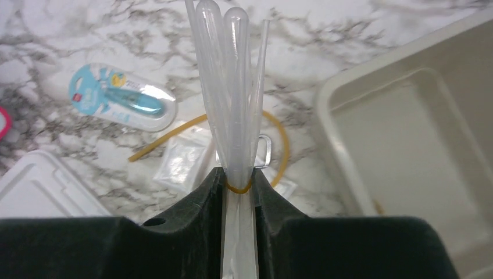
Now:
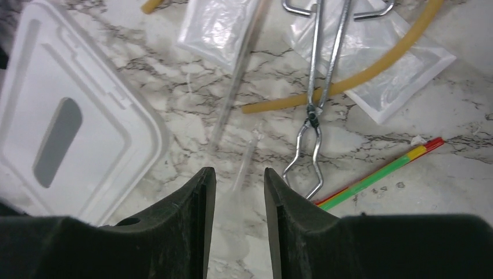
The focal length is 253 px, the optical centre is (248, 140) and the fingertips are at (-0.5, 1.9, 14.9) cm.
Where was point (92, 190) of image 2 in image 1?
out of view
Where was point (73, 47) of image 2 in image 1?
[65, 183]
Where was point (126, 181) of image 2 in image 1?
out of view
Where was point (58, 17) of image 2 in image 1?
[55, 162]
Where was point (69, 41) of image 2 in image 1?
[62, 179]
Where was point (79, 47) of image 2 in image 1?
[70, 183]
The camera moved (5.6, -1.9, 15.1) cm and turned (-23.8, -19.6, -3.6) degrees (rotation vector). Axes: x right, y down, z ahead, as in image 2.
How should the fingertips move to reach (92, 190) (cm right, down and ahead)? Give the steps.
Same point in image 1: out of view, so can't triangulate
Depth by eye ≈ 32.1 cm
Right of the camera ≈ -20.0 cm
Down from the camera ≈ 6.3 cm
Offset = (right, down, depth) - fingertips = (-20.0, 6.3, 32.1) - (-0.5, 1.9, 14.9) = (-19.5, 4.4, 17.2) cm
Between the fingers? no
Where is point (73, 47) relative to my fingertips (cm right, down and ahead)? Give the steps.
Same point in image 1: (65, 183)
Lens distortion: small
Corrected for the turn = (65, 183) rotated by (23.8, 19.6, 3.6) degrees = (173, 69)
Disparity in x = 173 - 73 = 100 px
Pixels from centre = 173 - 248 = -75 px
Depth = (focal length × move right - pixels from centre × move ahead) / disparity = (253 × 5.6 - (-75) × 15.1) / 100 = (1416.8 - (-1132.5)) / 100 = 2549.3 / 100 = 25.5 cm
Right of the camera ≈ -17.9 cm
Down from the camera ≈ -9.6 cm
Offset = (right, down, depth) - fingertips = (-17.9, -9.6, 25.5) - (-0.5, 1.9, 14.9) = (-17.4, -11.5, 10.6) cm
Between the fingers? no
